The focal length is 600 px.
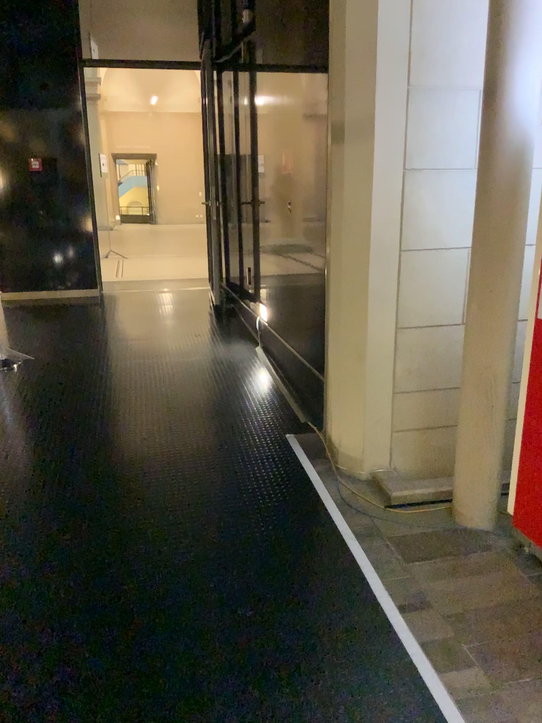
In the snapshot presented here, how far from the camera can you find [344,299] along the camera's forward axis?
3125 mm

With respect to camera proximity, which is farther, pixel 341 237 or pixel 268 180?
pixel 268 180

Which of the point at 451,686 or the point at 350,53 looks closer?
the point at 451,686

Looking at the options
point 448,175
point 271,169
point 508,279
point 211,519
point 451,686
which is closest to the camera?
point 451,686

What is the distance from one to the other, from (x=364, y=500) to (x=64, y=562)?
1.50 m

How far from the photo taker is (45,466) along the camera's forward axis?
3.18 m

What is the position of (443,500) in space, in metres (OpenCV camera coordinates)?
(0.89, 0.75, 3.08)

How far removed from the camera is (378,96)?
2826 millimetres

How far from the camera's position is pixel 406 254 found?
3062 millimetres

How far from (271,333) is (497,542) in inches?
99.8

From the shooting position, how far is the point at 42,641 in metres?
2.04

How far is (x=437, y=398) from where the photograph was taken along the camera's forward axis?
3.33 meters

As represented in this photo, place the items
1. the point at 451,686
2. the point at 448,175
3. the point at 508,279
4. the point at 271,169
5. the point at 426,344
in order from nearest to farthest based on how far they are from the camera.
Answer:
the point at 451,686
the point at 508,279
the point at 448,175
the point at 426,344
the point at 271,169

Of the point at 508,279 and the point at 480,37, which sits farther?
the point at 480,37

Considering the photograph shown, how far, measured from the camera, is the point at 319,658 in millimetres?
1970

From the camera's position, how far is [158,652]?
2.01 metres

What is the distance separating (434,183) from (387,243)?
14.8 inches

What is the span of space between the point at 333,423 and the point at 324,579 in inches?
46.7

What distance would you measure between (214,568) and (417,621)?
806 mm

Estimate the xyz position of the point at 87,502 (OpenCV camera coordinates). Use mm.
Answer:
(-867, 709, 2850)

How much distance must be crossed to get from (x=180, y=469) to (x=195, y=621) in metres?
1.09

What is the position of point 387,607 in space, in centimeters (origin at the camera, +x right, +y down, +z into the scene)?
(43, 94, 221)

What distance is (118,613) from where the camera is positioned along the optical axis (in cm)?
217
